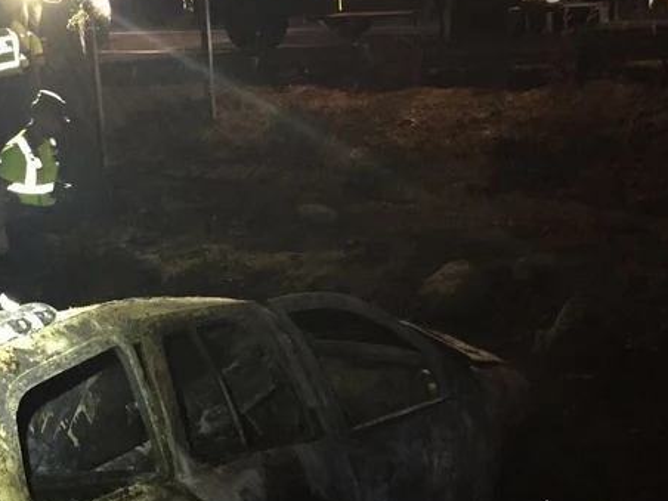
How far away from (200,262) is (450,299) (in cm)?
236

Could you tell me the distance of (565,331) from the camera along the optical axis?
7.09 meters

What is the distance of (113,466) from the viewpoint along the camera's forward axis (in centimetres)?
407

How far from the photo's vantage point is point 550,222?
9.37 meters

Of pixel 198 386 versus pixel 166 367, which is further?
pixel 198 386

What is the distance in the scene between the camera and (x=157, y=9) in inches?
1090

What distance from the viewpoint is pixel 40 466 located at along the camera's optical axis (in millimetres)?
4021

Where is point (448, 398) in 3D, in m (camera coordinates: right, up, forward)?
(0.43, -0.55, 4.45)

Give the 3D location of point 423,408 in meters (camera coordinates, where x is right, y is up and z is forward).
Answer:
(0.32, -0.57, 4.31)

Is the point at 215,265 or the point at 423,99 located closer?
the point at 215,265

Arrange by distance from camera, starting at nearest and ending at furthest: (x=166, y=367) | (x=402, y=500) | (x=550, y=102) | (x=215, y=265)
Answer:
(x=166, y=367) < (x=402, y=500) < (x=215, y=265) < (x=550, y=102)

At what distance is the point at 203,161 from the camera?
39.8 feet

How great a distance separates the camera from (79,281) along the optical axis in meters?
9.17

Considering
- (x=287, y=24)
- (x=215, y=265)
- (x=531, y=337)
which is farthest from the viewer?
(x=287, y=24)

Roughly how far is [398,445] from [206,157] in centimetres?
844

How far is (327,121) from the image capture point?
12.6m

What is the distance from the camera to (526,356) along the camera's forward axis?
7033mm

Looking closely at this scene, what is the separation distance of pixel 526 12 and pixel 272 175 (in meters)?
5.05

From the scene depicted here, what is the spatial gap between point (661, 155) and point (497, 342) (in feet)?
12.0

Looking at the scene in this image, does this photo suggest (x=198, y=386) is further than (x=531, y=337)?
No

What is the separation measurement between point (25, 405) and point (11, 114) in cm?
647

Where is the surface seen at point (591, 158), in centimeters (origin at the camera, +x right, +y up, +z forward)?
(226, 81, 1051)

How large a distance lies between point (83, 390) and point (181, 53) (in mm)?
14419
